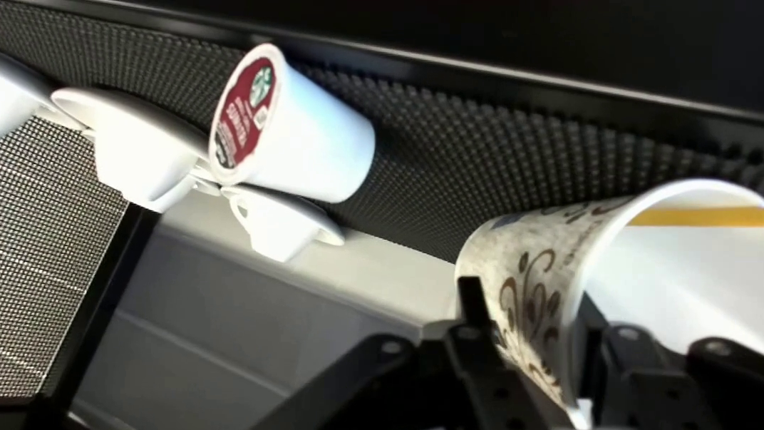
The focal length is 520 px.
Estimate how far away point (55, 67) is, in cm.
33.8
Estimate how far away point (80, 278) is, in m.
0.583
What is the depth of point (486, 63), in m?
0.154
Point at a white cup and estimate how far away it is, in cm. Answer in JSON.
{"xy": [290, 137], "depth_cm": 17.2}
